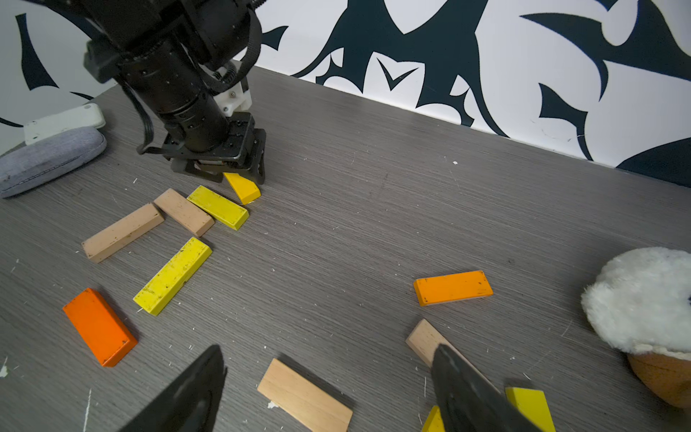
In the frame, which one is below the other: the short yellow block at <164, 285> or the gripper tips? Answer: the gripper tips
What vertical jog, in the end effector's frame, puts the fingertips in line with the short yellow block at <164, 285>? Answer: 10.5 centimeters down
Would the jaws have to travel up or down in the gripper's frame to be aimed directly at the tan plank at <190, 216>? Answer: down
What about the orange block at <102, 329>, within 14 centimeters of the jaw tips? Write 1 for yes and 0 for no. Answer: 0
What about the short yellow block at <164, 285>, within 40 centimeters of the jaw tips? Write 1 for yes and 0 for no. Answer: 1
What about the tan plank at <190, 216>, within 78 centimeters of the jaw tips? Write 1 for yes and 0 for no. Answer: 1
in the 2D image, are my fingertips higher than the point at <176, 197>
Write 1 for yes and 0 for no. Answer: 0
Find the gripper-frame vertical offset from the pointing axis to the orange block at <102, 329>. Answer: 12.5 centimeters down
